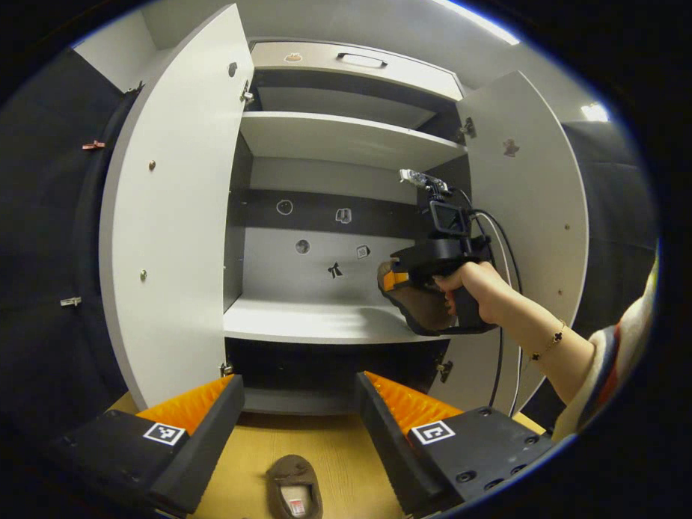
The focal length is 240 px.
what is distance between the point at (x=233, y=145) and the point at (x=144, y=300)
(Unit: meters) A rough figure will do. About 0.32 m apart.
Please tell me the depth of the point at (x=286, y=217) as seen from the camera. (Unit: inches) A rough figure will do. The camera is 25 in from the point at (x=286, y=217).
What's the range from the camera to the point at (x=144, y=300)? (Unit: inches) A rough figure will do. 5 in or so.
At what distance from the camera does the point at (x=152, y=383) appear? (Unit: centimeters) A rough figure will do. Around 13 cm.
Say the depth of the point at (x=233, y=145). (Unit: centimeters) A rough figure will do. Around 33 cm.
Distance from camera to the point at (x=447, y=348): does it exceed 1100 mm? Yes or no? no
